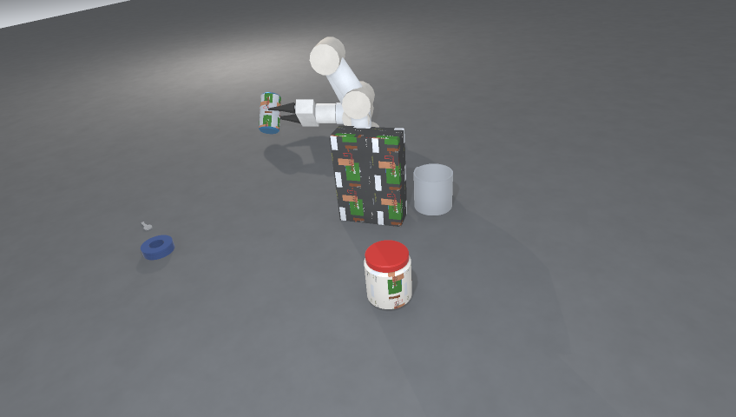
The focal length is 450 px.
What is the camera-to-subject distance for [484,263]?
2.910 feet

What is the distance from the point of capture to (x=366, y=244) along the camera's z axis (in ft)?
3.180

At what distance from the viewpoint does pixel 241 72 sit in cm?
228.5

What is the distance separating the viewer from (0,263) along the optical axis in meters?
1.011

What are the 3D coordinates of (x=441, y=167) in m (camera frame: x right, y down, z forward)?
(0.176, -0.099, 1.067)

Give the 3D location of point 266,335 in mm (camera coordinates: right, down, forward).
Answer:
(-176, 220, 770)

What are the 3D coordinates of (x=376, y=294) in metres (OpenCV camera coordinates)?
(0.014, 0.150, 0.783)

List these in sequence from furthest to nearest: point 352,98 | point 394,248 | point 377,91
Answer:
point 377,91
point 352,98
point 394,248

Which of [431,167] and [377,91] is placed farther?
[377,91]

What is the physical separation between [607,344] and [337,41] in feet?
3.494

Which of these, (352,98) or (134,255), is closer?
(134,255)

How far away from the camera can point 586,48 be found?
86.11 inches

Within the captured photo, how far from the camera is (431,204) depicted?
102.9 cm

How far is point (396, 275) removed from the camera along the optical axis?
754 millimetres

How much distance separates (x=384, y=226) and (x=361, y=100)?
1.625 ft

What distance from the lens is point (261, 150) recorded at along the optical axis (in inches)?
56.47

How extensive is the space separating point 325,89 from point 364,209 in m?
1.062

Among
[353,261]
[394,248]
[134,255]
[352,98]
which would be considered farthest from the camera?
[352,98]

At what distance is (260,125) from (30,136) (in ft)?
3.229

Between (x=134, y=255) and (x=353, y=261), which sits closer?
(x=353, y=261)

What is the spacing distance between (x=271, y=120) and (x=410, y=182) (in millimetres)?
532

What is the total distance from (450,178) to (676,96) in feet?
3.606

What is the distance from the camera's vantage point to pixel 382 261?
0.756 metres
